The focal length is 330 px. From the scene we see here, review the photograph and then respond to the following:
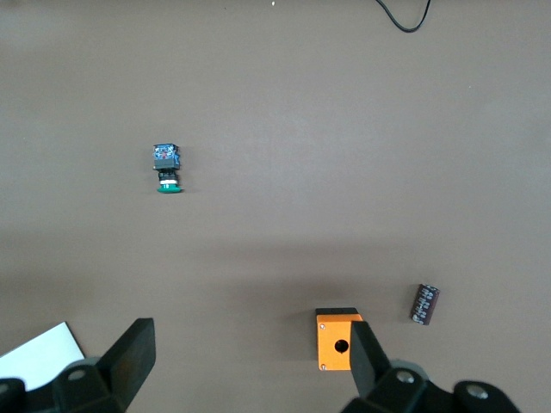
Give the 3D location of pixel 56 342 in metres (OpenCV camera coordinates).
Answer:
(-0.376, 0.229, 0.560)

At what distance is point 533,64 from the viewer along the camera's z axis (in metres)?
0.541

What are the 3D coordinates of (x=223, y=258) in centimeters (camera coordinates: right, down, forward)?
(-9.5, 8.8, 58.0)

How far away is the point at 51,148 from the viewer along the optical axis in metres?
0.578

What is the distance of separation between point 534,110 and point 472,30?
0.549ft

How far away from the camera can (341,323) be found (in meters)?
0.527

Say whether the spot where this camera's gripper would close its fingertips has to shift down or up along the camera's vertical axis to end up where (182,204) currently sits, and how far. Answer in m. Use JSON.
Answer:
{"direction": "up", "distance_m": 0.066}

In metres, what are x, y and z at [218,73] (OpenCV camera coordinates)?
(-0.100, -0.227, 0.561)

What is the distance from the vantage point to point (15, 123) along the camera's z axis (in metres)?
0.577

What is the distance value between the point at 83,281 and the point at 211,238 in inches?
9.70

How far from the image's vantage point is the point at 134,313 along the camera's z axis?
59.2 cm

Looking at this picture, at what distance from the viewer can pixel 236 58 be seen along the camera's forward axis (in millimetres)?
558

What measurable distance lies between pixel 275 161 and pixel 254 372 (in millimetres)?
377

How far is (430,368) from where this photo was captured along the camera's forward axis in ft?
1.903

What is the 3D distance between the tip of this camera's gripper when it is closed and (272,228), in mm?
411

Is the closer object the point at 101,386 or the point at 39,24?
the point at 101,386

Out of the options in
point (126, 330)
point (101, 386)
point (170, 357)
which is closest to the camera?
point (101, 386)

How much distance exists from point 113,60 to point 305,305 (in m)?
0.536

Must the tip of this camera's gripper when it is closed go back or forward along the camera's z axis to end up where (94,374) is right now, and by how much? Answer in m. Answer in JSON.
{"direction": "back", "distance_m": 0.058}

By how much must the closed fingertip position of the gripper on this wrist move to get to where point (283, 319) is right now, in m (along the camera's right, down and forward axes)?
(0.021, 0.137, 0.420)

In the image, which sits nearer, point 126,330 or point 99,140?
point 126,330

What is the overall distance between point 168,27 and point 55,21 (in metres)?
0.196

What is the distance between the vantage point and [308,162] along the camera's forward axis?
56.4 cm

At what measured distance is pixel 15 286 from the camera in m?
0.595

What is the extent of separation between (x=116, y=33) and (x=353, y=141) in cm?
44.3

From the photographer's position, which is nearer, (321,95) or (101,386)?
(101,386)

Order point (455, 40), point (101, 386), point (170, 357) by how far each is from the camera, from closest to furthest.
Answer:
point (101, 386) → point (455, 40) → point (170, 357)
